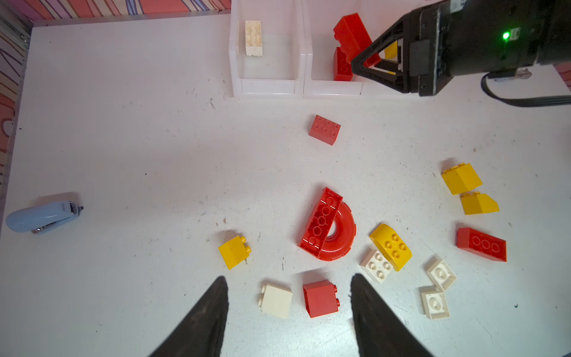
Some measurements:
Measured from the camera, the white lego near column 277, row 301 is 10.8 inches away.
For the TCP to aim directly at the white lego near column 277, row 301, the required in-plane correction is 0.5 inches to the left and 7.0 inches down.
